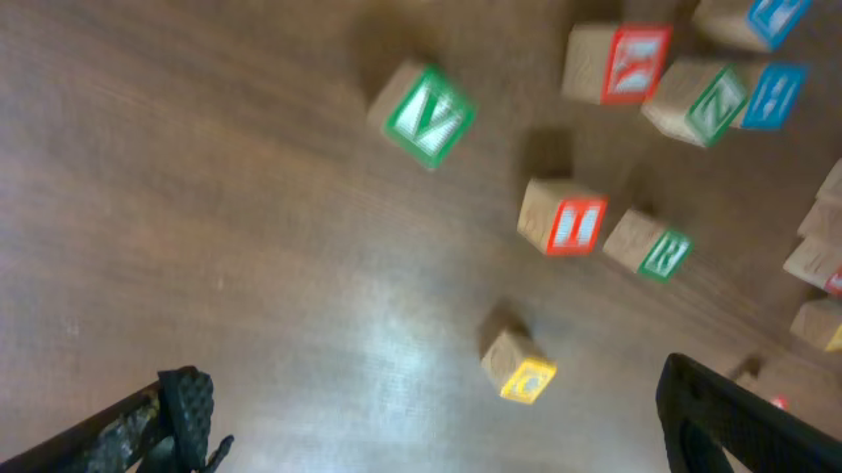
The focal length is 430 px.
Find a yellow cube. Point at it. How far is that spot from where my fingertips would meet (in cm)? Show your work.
Where the fingertips would meet: at (417, 388), depth ≈ 9.5 cm
Yellow cube: at (519, 367), depth ≈ 26.0 cm
Ahead = object depth - fingertip depth = 26.0 - 9.5 = 16.5 cm
Right of the fingertips ≈ 6.0 cm
Down from the fingertips ≈ 4.5 cm
Total distance = √(ahead² + right² + down²) = √(16.5² + 6.0² + 4.5²) = 18.1 cm
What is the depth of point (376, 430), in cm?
29.1
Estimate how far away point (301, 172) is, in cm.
19.8
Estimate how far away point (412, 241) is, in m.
0.23
